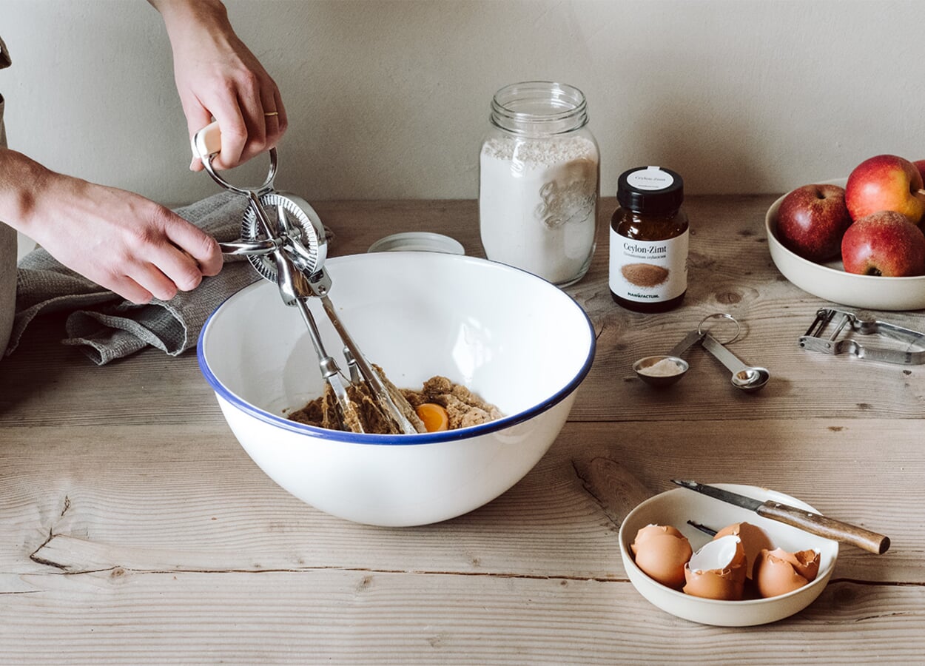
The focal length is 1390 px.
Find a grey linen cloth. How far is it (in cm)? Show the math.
Pixel: (123, 317)
Endpoints: (12, 331), (247, 263)
Span in the image = √((247 - 12)² + (331 - 263)²) = 245 px
Real span ≈ 20.5 cm
Depth = focal length · real span / span in the image = 1390 · 20.5 / 245 = 116.3 cm
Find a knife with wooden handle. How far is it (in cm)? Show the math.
Pixel: (798, 518)
Endpoints: (672, 479), (888, 546)
Span in the image = √((888 - 672)² + (546 - 479)²) = 226 px
Real span ≈ 14.2 cm
Depth = focal length · real span / span in the image = 1390 · 14.2 / 226 = 87.3 cm
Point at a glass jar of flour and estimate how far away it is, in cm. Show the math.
Pixel: (539, 181)
Endpoints: (536, 81), (547, 280)
Span in the image = √((547 - 536)² + (280 - 81)²) = 199 px
Real span ≈ 16.8 cm
Depth = focal length · real span / span in the image = 1390 · 16.8 / 199 = 117.3 cm
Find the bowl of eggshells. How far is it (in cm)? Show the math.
Pixel: (722, 558)
Endpoints: (621, 543), (829, 574)
Span in the image = √((829 - 621)² + (574 - 543)²) = 210 px
Real span ≈ 13.2 cm
Depth = focal length · real span / span in the image = 1390 · 13.2 / 210 = 87.4 cm
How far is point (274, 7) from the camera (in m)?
1.283
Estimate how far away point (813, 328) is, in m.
1.133
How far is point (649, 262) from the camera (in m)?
1.147
